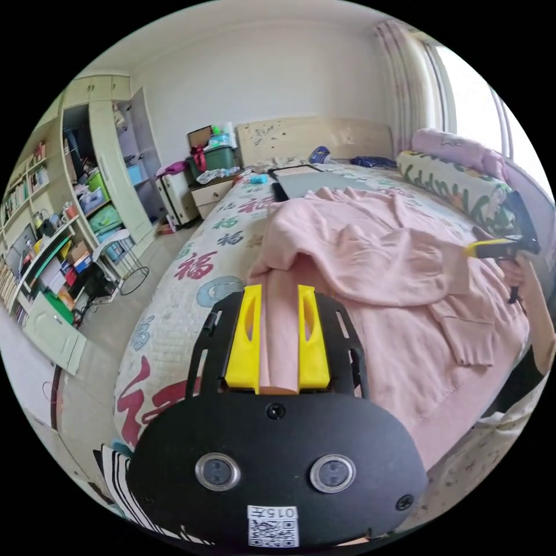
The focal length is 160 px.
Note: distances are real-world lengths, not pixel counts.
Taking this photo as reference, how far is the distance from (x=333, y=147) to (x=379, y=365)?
2.370 metres

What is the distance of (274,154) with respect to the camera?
1.629 m

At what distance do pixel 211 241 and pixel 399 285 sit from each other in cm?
51.8

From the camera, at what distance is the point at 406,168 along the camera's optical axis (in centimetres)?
87.5

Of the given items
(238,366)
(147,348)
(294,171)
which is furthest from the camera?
(294,171)

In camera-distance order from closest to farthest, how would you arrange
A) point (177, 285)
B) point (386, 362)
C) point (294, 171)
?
1. point (386, 362)
2. point (177, 285)
3. point (294, 171)

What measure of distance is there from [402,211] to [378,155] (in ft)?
6.878

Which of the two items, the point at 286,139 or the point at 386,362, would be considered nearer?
the point at 386,362

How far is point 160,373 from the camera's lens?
191 mm

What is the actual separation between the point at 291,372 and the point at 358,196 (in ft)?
2.117

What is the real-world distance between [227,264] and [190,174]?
208.0cm

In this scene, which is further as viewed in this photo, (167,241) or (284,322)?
(167,241)

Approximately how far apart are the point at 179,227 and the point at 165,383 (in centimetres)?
239.4

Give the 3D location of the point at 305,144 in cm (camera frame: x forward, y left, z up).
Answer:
(155.3, -30.5, 170.8)

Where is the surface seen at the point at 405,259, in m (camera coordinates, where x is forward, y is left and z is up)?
(0.251, -0.235, 0.046)

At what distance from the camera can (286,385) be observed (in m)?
0.176

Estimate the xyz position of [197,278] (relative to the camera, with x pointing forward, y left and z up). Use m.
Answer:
(0.359, 0.198, 0.013)

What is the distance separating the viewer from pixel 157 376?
0.187 meters

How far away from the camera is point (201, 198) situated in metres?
1.542

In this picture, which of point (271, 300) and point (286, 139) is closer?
point (271, 300)

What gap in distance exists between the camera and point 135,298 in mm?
1162

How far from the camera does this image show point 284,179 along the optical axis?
103.3 cm

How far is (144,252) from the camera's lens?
69.80 inches
